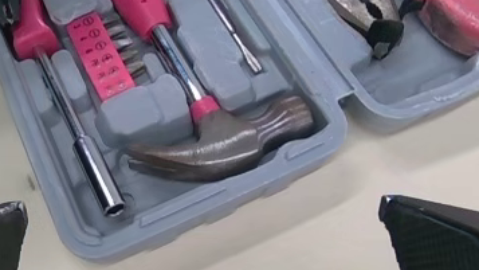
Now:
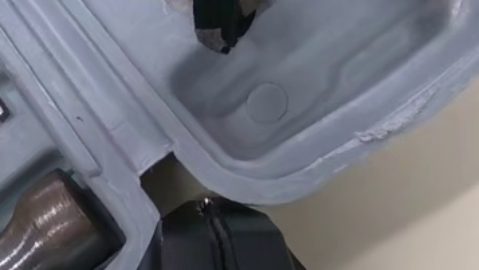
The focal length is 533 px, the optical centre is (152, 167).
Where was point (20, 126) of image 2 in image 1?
[269, 77]
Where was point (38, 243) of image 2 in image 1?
[287, 118]
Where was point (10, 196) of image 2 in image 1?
[262, 104]
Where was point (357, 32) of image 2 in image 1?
[429, 71]
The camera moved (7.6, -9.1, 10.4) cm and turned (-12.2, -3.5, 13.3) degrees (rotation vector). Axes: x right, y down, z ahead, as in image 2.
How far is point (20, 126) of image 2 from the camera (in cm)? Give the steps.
Same point in image 1: (269, 77)
Lens distortion: small
Corrected for the turn = (269, 77) rotated by (12.2, 3.5, -13.3) degrees = (273, -79)
Disparity in x = 273 - 20 = 253 px
Pixels from centre = 273 - 152 = 121 px
Depth = (focal length × move right - pixels from centre × move ahead) / disparity = (533 × 7.6 - 121 × 10.4) / 253 = (4050.8 - 1258.4) / 253 = 2792.4 / 253 = 11.0 cm
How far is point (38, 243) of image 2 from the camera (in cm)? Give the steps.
Same point in image 1: (287, 118)
Lens distortion: small
Corrected for the turn = (287, 118) rotated by (12.2, 3.5, -13.3) degrees = (300, -38)
Disparity in y = -38 - 243 = -281 px
Pixels from centre = -38 - 167 = -205 px
Depth = (focal length × move down - pixels from centre × move ahead) / disparity = (533 × (-9.1) - (-205) × 10.4) / (-281) = (-4850.3 - (-2132)) / (-281) = -2718.3 / (-281) = 9.7 cm
